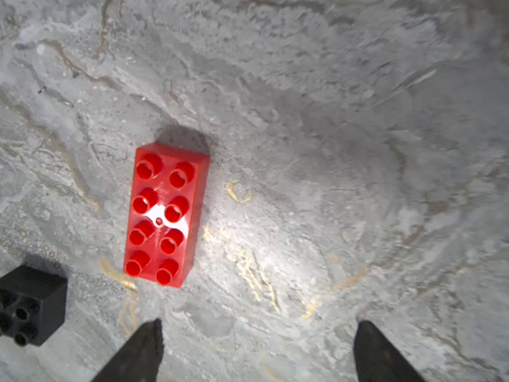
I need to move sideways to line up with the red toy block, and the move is 0.04 m left.
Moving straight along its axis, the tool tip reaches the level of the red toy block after 0.06 m.
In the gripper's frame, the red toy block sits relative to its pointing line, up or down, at 0.03 m up.
